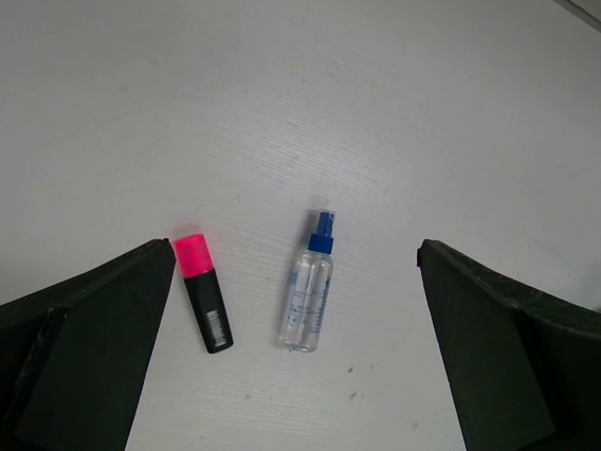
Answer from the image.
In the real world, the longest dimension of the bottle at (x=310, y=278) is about 132 mm.
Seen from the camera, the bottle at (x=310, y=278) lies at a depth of 387 mm.
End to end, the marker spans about 105 mm.
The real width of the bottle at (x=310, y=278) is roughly 37 mm.
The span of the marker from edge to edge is 27 mm.
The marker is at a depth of 352 mm.
